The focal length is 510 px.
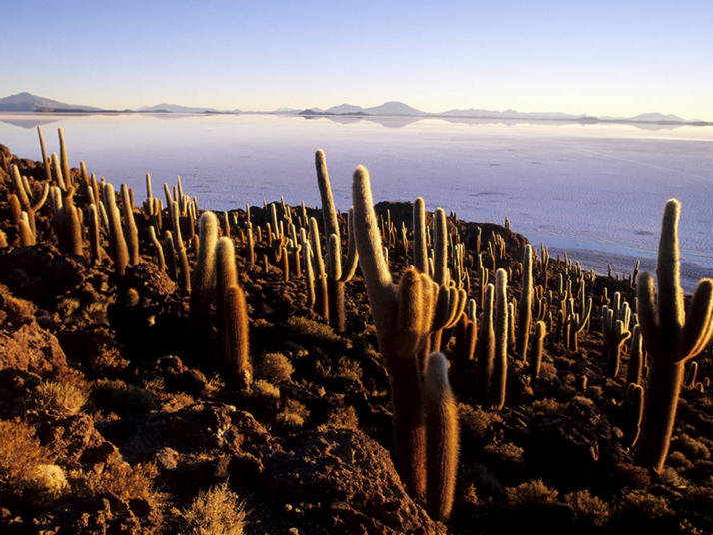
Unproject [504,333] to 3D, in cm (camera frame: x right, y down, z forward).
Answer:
(324, 146, 1134)

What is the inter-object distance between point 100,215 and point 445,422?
1490 cm

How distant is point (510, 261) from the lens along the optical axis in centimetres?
2976

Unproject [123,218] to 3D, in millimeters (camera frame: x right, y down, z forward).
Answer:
(-6595, -1394, 14361)

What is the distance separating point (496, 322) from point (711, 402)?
8.61 meters

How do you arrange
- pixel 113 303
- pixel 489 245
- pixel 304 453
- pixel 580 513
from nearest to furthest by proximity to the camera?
1. pixel 304 453
2. pixel 580 513
3. pixel 113 303
4. pixel 489 245

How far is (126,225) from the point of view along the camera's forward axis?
13806mm

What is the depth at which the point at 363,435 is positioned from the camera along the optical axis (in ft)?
21.3

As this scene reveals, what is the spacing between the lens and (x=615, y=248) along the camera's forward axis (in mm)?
49102

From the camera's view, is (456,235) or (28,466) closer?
(28,466)

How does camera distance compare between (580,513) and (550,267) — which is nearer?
(580,513)

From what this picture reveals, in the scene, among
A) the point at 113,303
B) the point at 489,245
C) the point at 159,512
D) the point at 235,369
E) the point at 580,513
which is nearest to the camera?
the point at 159,512

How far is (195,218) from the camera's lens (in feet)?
69.9

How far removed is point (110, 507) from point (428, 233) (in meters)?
24.9

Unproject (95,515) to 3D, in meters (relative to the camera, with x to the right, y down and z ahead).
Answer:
(-2.07, 1.96, 4.01)

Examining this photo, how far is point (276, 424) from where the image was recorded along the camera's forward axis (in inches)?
325

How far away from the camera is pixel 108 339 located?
9844 mm

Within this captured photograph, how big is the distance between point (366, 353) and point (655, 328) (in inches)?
242

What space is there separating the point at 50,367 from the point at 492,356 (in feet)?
27.6

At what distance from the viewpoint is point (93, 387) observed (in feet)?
25.4

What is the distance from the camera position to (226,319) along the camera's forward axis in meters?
9.18

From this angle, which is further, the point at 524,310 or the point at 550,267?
the point at 550,267

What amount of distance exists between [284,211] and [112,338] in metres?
19.2
